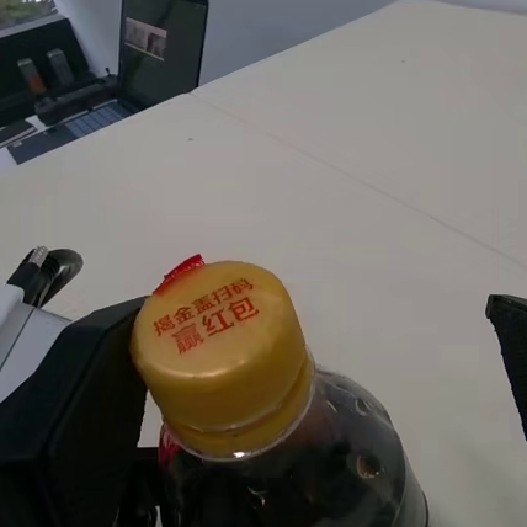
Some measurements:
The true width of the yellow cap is 2.7 centimetres.
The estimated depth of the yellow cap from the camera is 7.5 centimetres.
